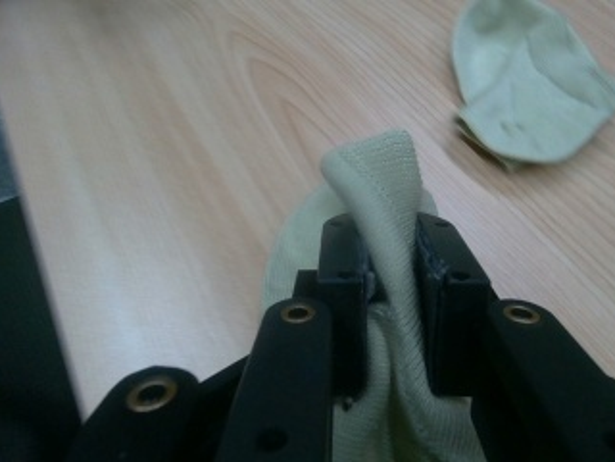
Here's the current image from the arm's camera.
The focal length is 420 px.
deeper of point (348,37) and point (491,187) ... Point (348,37)
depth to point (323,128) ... 21.1 cm
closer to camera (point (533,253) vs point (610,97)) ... Point (533,253)
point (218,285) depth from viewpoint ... 17.0 cm
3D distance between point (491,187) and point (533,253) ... 3.6 cm
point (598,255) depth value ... 16.6 cm
